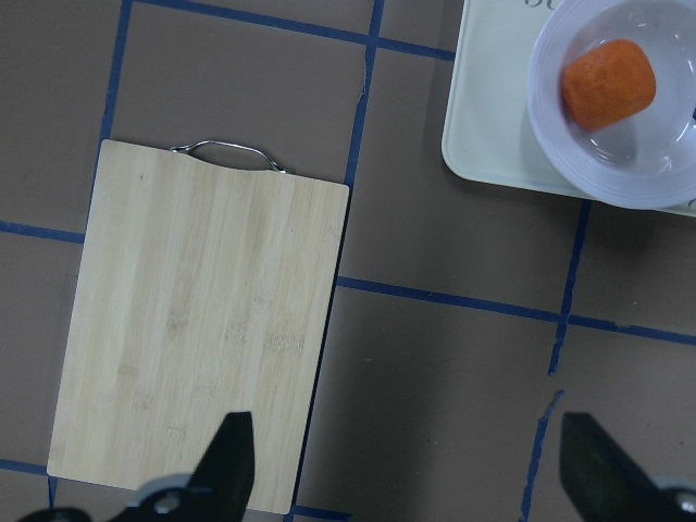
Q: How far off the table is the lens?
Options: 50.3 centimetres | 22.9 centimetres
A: 50.3 centimetres
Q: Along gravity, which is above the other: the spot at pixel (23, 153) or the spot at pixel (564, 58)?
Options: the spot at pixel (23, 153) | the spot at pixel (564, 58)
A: the spot at pixel (564, 58)
